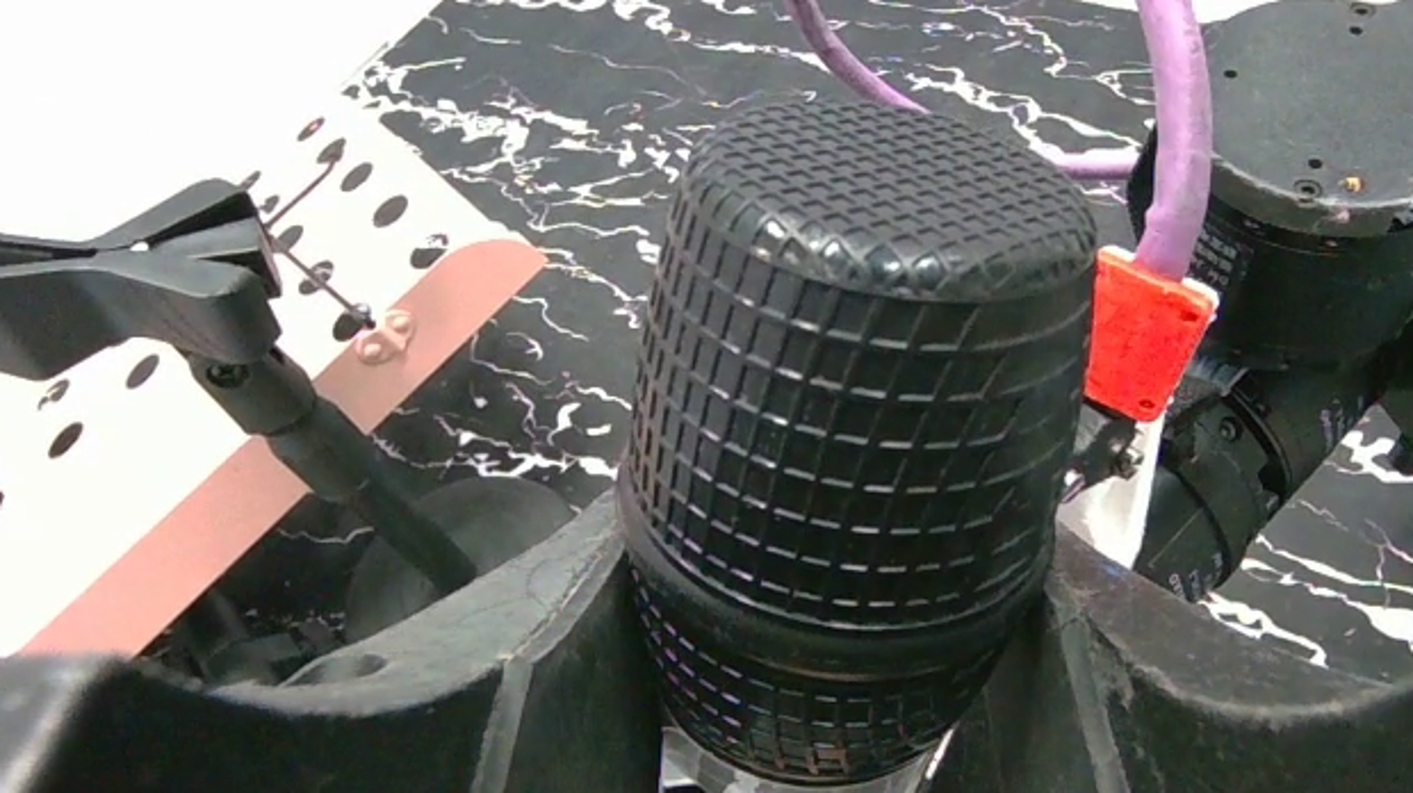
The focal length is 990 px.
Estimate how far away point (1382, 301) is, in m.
0.179
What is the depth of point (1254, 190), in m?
0.161
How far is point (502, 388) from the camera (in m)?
0.498
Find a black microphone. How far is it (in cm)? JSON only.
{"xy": [867, 331], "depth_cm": 7.5}
